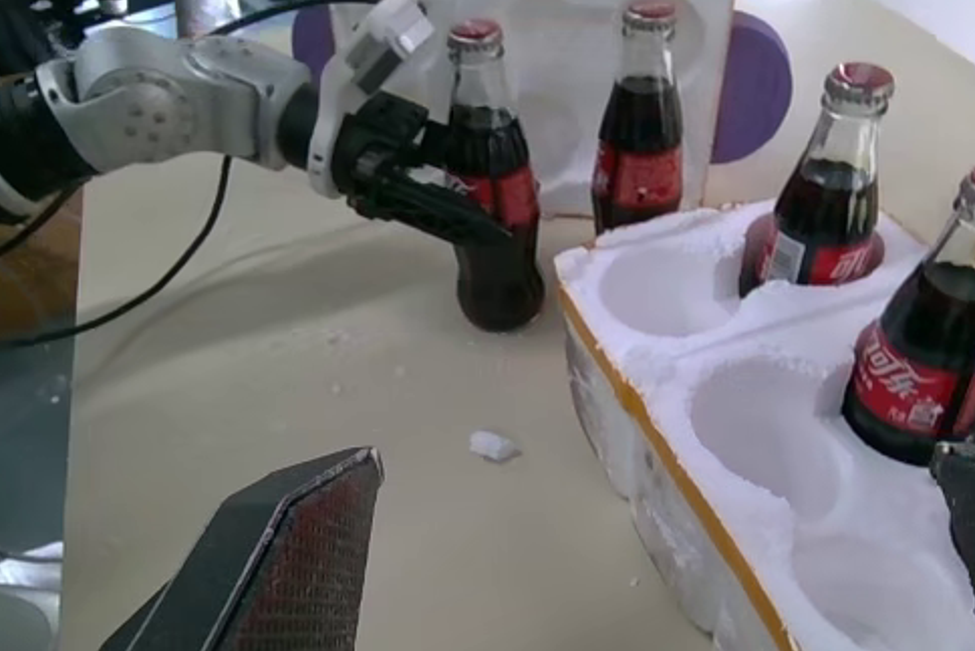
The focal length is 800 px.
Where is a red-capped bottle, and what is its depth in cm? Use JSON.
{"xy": [637, 186], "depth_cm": 44.6}
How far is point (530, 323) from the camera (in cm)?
51.3
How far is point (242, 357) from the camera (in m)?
0.497
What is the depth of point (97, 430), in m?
0.458
